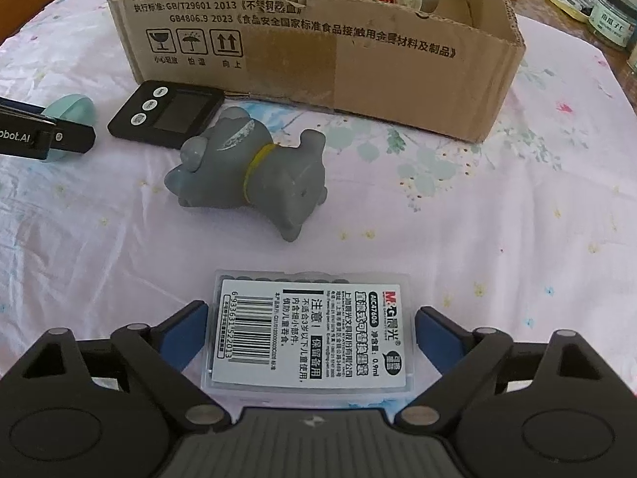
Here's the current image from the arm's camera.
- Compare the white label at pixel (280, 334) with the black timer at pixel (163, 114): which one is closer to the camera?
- Should be the white label.
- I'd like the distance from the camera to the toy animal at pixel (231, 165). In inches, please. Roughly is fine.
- Roughly 6 inches from the viewpoint.
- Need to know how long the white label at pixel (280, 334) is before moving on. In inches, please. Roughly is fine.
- Approximately 3 inches.
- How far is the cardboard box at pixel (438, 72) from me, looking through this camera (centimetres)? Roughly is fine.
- 17 centimetres.
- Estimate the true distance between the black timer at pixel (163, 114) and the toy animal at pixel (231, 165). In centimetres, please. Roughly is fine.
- It comes to 9 centimetres.
